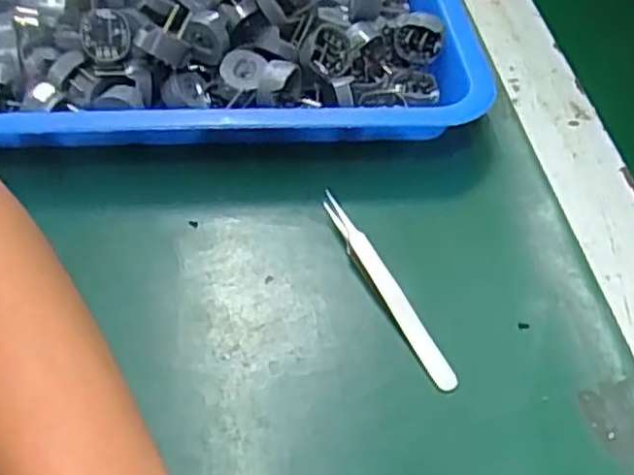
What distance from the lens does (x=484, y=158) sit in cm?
40.4

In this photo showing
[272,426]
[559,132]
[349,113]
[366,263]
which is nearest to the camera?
[272,426]

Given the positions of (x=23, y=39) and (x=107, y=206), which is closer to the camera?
(x=107, y=206)

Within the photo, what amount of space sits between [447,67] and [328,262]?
0.498 feet

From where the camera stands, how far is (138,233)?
14.04 inches

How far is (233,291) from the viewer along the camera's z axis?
0.334 m

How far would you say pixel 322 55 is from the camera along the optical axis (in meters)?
0.403

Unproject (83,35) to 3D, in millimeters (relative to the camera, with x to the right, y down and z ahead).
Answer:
(-124, -108, 394)

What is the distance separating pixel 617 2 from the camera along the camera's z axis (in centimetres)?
110.5

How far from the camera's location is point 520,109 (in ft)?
1.436

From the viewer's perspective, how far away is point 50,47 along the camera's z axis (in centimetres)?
40.8

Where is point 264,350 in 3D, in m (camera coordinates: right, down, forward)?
(-0.022, 0.047, 0.312)

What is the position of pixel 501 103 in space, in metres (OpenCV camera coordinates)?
(0.105, -0.076, 0.425)

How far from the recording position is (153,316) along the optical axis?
0.319 meters

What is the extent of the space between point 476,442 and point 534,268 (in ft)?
0.315

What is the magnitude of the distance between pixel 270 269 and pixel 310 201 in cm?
5.1

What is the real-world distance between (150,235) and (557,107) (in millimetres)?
248

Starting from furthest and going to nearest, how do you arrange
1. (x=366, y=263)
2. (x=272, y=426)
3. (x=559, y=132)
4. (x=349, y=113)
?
(x=559, y=132) → (x=349, y=113) → (x=366, y=263) → (x=272, y=426)

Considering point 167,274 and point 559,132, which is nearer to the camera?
point 167,274

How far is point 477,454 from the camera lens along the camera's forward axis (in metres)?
0.283

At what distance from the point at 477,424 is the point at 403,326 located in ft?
0.165

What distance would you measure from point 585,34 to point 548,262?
912 mm

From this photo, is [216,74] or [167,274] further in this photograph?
[216,74]
